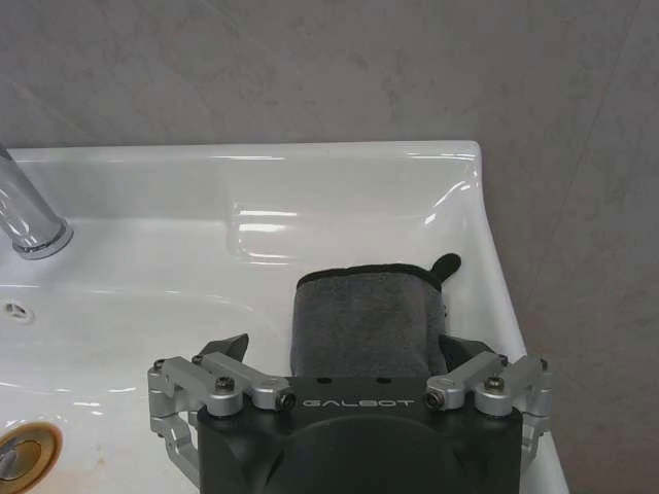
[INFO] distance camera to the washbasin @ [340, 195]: 354 mm.
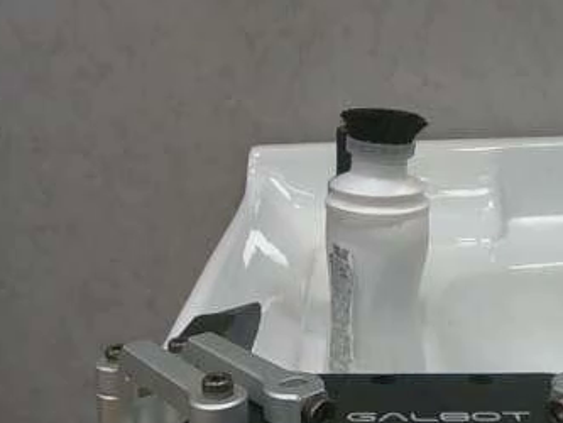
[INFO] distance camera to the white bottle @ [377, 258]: 250 mm.
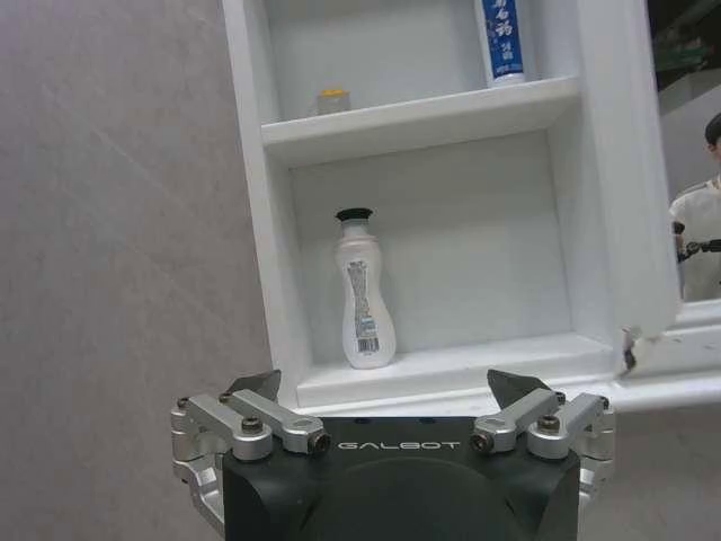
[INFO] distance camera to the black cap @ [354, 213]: 414 mm.
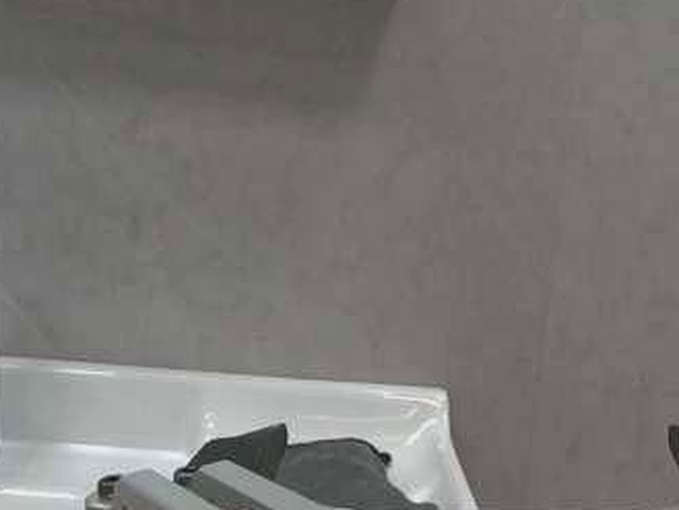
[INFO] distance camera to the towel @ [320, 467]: 606 mm.
